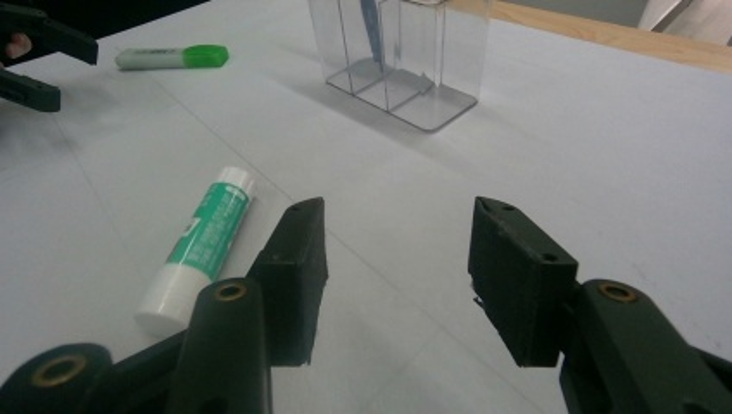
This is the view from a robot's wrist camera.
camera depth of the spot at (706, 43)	13.7 in.
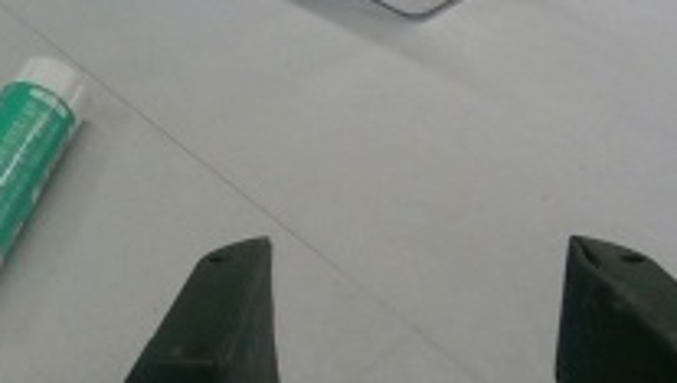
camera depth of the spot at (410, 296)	7.3 in.
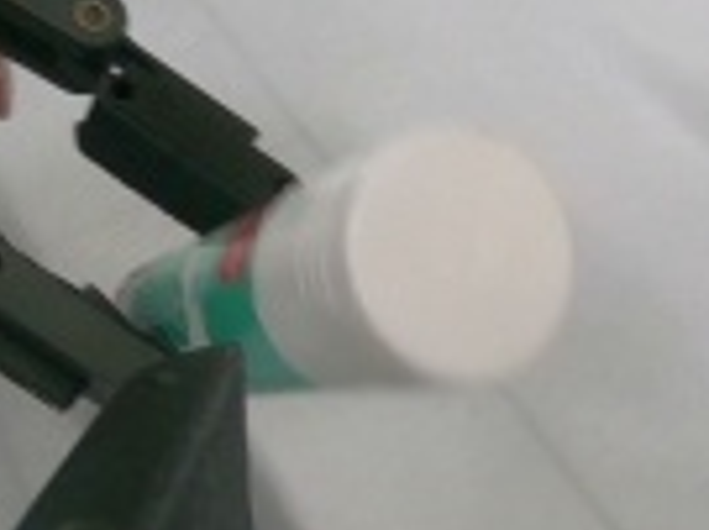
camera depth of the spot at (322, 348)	5.4 in.
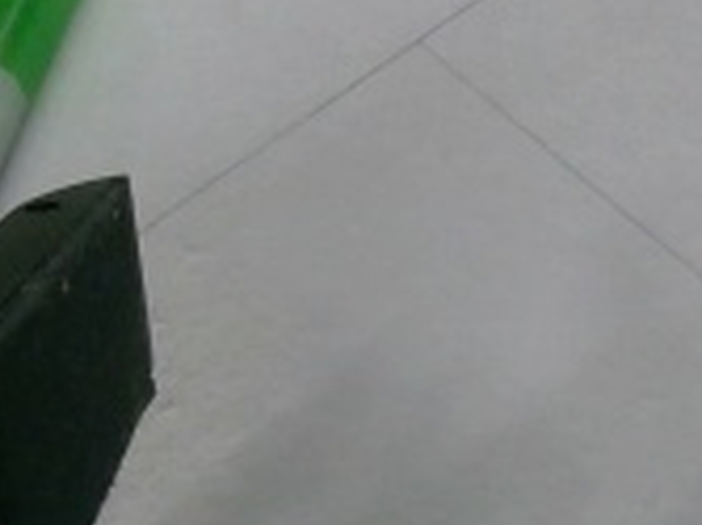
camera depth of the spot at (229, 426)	5.1 in.
